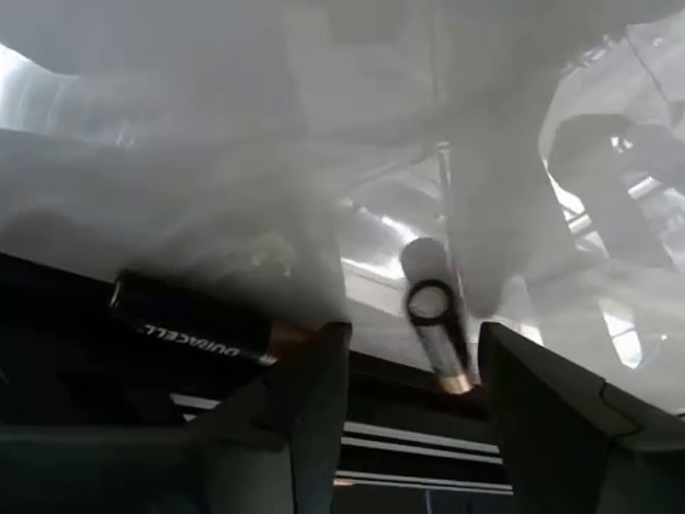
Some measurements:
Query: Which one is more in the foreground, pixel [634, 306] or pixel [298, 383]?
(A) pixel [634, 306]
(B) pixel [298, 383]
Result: B
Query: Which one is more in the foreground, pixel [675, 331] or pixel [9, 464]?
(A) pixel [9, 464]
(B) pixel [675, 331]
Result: A
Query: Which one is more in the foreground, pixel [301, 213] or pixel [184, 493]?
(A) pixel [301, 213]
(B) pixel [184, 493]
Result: B
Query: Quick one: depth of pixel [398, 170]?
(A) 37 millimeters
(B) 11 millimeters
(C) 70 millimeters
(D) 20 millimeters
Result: C
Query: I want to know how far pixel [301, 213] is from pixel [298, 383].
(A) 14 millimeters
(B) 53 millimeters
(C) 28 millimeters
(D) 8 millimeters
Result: C
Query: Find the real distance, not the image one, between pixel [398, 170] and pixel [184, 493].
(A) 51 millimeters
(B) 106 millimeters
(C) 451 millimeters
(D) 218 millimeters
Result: A
